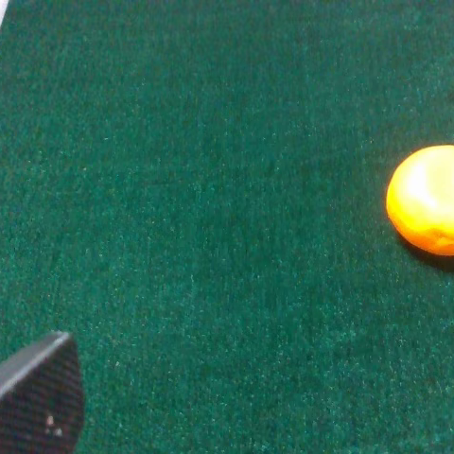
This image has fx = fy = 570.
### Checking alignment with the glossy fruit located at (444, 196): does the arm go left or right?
Right.

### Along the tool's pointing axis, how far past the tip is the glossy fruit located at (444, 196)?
25.0cm.

